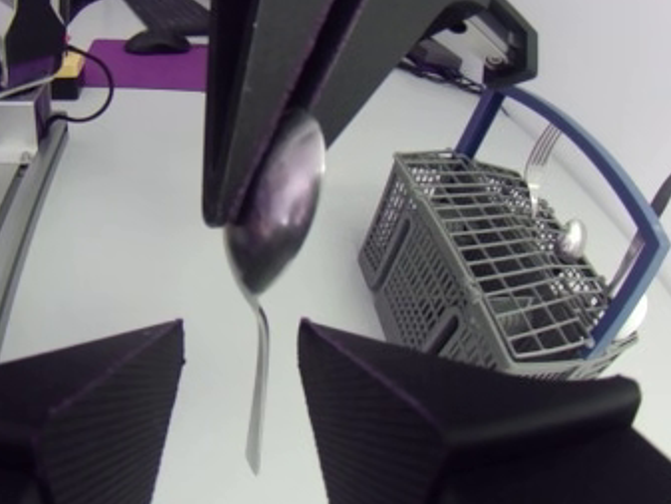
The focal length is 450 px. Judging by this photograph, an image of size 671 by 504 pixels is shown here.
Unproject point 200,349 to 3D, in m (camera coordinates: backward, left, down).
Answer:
(-0.326, 0.100, 0.075)

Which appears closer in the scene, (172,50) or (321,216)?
(321,216)

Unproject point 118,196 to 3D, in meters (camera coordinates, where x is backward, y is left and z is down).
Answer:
(-0.422, 0.220, -0.056)

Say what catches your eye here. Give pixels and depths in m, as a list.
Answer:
- metal spoon (277, 208): 0.083 m

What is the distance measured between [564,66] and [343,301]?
2.524ft

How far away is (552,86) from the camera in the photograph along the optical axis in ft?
2.83

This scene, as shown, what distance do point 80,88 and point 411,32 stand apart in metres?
0.64

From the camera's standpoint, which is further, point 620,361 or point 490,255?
point 620,361

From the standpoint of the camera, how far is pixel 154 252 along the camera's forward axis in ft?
1.26

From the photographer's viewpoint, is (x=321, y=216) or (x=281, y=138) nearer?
(x=281, y=138)

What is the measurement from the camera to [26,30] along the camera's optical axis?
11.62 inches

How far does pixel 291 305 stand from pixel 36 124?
0.30m

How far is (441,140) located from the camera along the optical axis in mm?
751

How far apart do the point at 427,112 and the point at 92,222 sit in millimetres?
653

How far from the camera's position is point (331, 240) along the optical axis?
0.47m

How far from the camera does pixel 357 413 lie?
0.217 feet

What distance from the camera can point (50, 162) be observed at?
39.7 cm

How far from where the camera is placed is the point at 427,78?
1.02 metres
